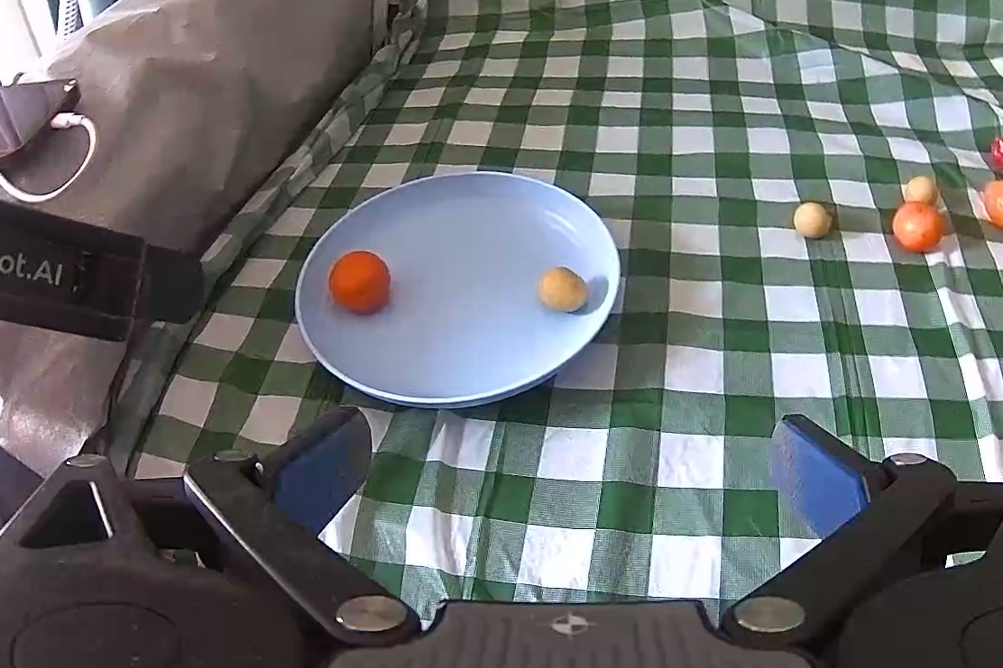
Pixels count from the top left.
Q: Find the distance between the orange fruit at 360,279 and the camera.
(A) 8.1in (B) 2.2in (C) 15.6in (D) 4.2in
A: C
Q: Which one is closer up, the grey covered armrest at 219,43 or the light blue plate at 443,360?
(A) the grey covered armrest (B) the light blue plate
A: B
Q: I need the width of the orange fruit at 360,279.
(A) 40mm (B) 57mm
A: A
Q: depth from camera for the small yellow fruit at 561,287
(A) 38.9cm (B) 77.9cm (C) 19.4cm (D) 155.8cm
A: A
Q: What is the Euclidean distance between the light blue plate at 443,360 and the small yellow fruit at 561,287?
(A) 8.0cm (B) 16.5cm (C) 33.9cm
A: A
